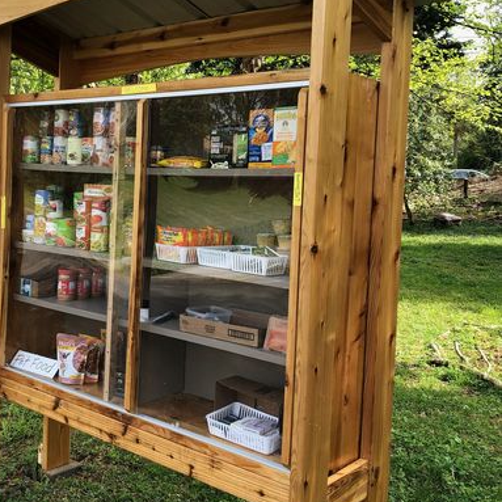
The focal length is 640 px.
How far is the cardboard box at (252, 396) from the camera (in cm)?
269.9
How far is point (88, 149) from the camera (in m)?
3.080
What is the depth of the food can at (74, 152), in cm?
312.5
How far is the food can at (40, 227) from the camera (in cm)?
327.7
